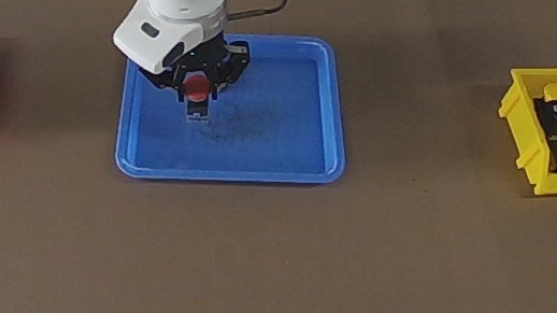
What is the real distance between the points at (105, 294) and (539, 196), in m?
0.624
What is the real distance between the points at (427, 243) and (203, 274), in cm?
31.4
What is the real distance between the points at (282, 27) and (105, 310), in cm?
54.3
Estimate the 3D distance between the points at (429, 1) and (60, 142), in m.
0.678
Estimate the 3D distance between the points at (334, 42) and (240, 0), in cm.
18.5
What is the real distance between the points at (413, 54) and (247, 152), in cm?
34.1
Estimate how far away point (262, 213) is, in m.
0.940
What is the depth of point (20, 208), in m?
0.935
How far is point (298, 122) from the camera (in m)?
1.025
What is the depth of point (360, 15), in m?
1.154
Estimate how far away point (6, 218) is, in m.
0.923
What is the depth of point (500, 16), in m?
1.151
